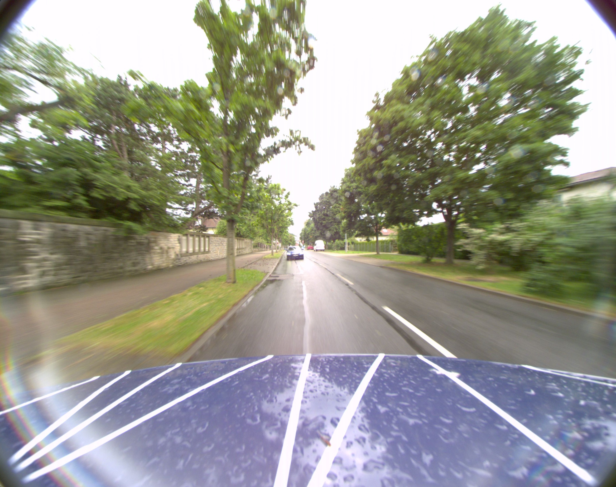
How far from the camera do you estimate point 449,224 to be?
12.1m

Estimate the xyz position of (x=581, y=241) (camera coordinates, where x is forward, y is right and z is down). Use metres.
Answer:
(4.32, 5.45, -0.08)

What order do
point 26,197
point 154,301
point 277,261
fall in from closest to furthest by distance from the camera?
1. point 154,301
2. point 26,197
3. point 277,261

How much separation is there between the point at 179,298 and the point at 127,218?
8.20 meters

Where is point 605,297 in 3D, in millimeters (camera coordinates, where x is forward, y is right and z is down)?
(4671, 6397, 1103)

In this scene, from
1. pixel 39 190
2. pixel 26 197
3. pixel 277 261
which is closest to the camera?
pixel 39 190

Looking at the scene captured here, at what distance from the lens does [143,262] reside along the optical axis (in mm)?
9718

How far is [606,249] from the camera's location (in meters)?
3.90

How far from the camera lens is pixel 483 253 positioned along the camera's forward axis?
8099 mm

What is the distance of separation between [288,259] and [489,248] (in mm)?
17609

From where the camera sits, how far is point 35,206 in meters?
6.86

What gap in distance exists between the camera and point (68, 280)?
6571mm

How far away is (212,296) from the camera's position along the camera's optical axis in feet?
22.1

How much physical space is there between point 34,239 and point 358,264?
50.7 feet

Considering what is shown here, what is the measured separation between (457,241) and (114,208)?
57.9 ft

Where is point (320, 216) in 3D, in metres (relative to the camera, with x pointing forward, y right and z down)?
(46.05, 2.46, -6.35)

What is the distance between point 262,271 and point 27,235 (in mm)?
9446

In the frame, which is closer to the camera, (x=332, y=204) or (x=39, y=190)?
(x=39, y=190)

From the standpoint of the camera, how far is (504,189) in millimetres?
8380

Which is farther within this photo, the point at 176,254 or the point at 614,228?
the point at 176,254

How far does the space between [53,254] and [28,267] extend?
2.28 feet

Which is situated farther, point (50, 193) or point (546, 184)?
point (546, 184)

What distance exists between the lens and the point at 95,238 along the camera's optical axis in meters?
7.45
